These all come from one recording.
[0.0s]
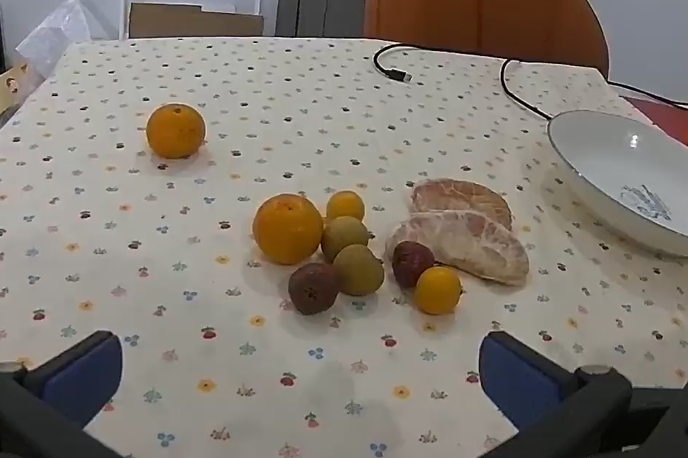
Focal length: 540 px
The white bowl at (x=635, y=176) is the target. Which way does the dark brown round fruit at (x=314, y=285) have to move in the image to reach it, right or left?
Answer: Right.
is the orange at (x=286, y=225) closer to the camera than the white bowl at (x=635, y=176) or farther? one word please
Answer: Closer.
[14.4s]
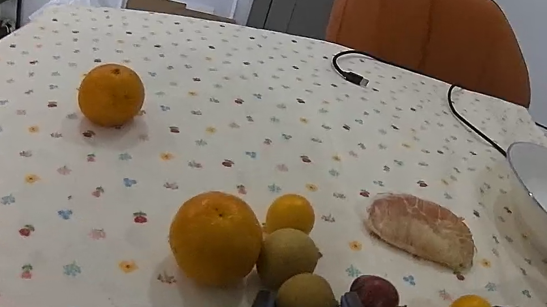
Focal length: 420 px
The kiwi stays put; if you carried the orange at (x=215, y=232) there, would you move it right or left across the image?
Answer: Right.
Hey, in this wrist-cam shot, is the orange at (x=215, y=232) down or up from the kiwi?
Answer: Up.
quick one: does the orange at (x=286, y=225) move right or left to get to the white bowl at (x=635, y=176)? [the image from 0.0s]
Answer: Right.
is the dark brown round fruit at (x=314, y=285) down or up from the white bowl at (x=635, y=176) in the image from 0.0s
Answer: Down.
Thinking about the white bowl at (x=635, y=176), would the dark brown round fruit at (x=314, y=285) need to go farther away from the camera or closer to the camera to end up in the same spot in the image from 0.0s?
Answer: Farther.
